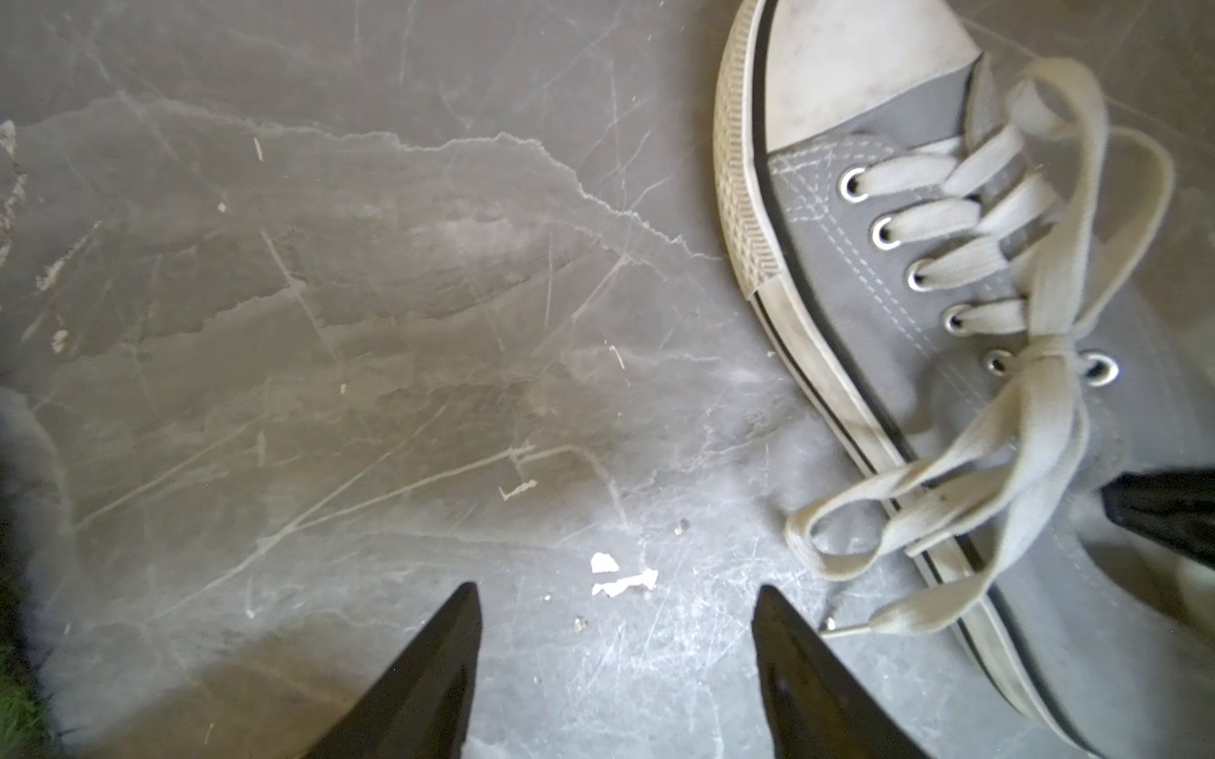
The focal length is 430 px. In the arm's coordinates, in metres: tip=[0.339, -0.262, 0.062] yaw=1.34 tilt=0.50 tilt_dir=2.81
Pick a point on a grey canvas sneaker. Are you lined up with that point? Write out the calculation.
Grey canvas sneaker: pixel (930, 280)
Spot straight below the gripper: (602, 524)
Offset right in the image ≈ 0.092 m
Offset up in the image ≈ 0.074 m
Image right, in the arm's axes = (cos(yaw), sin(yaw)) = (cos(1.34), sin(1.34)) = (0.229, 0.973)
Image up, in the arm's axes = (-sin(yaw), cos(yaw)) = (-0.973, 0.229)
Move = offset right · image right + offset up · image up = 0.092 · (0.229, 0.973) + 0.074 · (-0.973, 0.229) = (-0.051, 0.106) m
Goal = tip + move = (0.339, -0.262) + (-0.051, 0.106) = (0.288, -0.156) m
Length of the move = √((-0.051)² + 0.106²) = 0.118 m
Lined up (within 0.02 m)? 0.118 ≥ 0.02, so no
